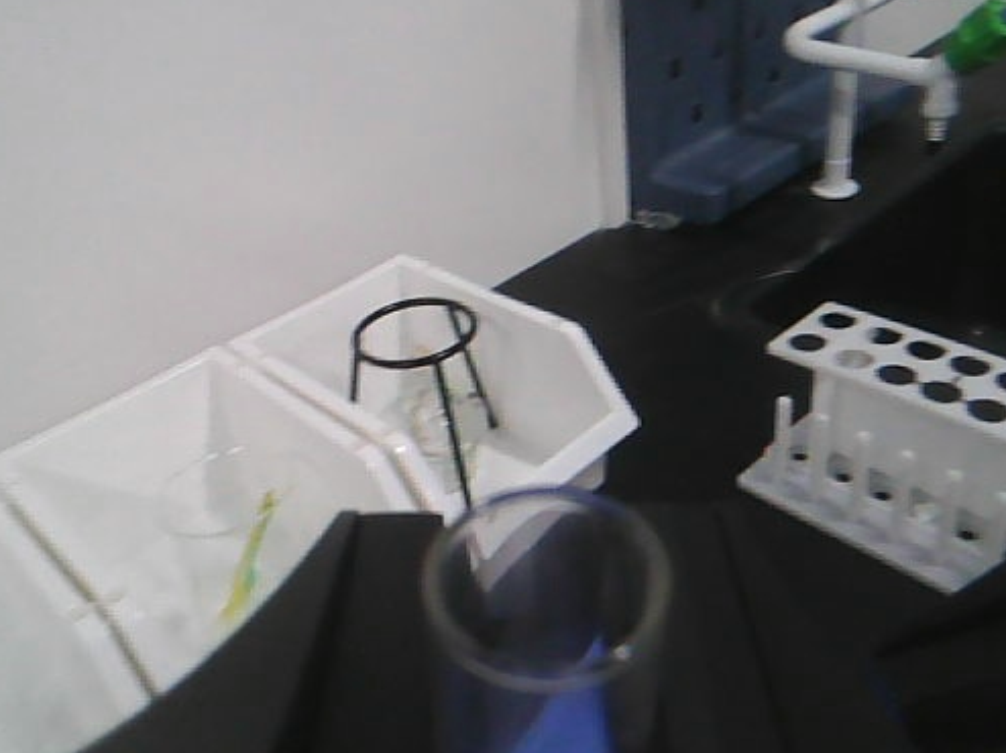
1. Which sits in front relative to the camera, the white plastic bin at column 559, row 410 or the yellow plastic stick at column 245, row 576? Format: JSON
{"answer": "yellow plastic stick"}
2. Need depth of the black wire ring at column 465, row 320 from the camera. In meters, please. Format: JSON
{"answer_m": 0.678}
